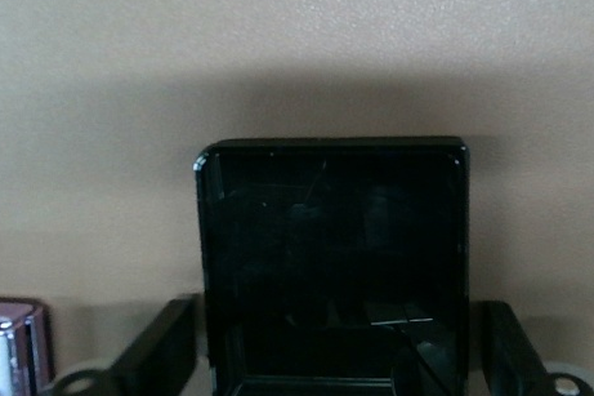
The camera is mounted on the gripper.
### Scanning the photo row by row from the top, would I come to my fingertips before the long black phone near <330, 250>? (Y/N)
N.

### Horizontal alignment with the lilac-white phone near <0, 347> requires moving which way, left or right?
Relative to my fingers, the lilac-white phone near <0, 347> is on my left.

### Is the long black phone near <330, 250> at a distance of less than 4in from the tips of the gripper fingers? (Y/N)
Y

